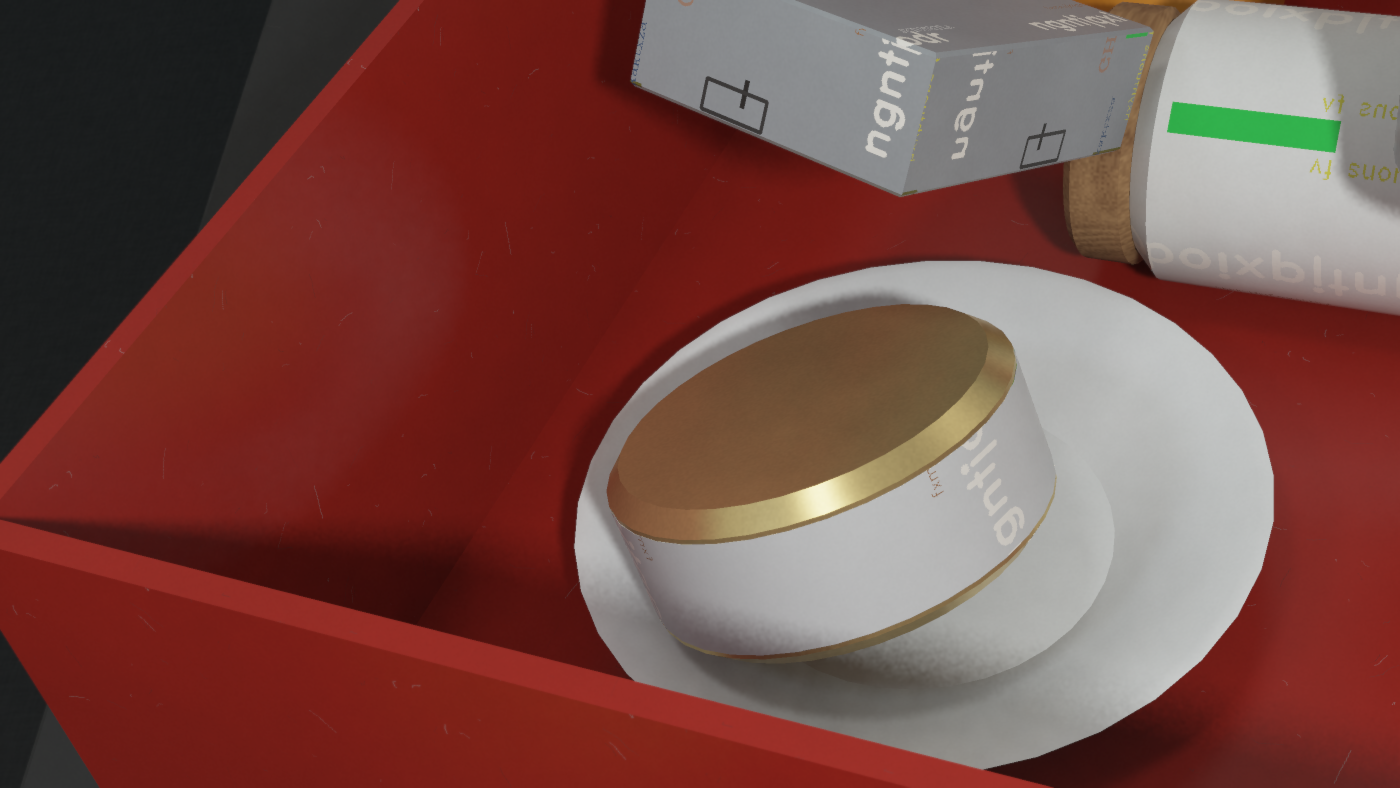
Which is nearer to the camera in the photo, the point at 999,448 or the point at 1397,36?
the point at 999,448

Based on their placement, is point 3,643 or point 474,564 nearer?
point 474,564

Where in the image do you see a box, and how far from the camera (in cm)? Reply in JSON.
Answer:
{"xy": [902, 81], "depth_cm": 38.5}

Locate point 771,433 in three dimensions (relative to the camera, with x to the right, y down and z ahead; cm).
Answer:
(1.4, 0.8, 40.4)

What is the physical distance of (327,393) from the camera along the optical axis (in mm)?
412

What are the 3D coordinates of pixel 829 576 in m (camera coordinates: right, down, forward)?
(0.023, 0.033, 0.380)

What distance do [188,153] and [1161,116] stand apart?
5.099 feet

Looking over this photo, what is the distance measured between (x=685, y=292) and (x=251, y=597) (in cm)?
22.9

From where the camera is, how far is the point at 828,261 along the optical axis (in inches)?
20.53

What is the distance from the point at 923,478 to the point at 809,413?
3.6 centimetres

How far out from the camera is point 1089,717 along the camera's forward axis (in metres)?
0.388

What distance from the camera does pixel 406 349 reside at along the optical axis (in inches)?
17.15

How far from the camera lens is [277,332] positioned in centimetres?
39.4

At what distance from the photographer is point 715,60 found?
1.347 feet

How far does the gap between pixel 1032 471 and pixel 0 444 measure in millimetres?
1392

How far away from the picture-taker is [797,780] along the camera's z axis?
0.276 m

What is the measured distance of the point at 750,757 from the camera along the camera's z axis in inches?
10.89

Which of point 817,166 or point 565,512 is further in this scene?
point 817,166
